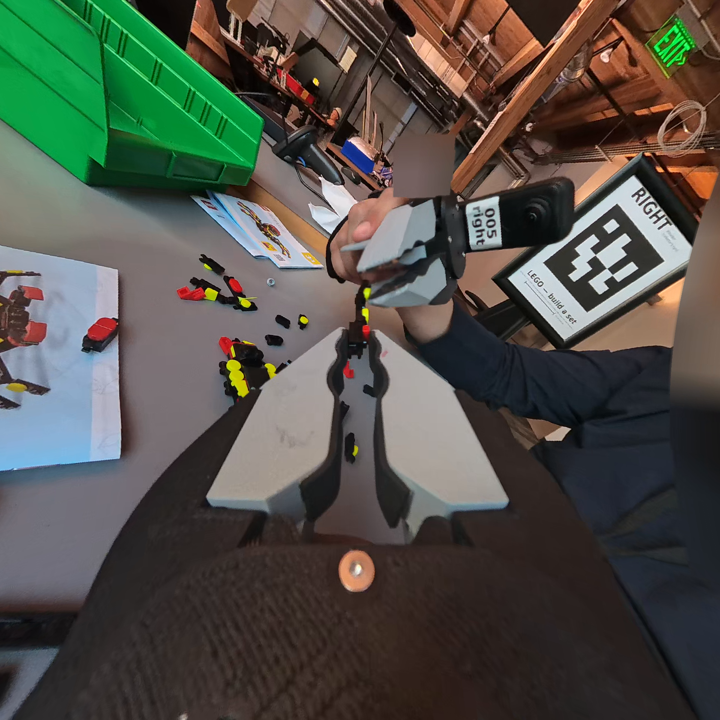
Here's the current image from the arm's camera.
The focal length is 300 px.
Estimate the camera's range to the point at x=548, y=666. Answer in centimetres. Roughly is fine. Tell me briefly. Close to 4 cm.
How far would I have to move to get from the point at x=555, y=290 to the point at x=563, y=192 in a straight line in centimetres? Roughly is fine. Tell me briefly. I'd say 53 cm.
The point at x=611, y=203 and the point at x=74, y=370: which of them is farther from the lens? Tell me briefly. That's the point at x=611, y=203.
